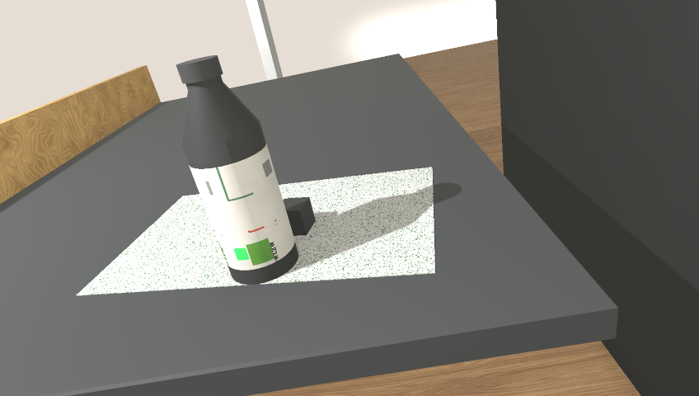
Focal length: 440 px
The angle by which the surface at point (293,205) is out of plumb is 90 degrees.
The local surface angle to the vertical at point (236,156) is 0 degrees.
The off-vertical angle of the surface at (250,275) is 0 degrees.
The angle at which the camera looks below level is 25 degrees.
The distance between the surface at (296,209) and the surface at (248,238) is 8 cm.
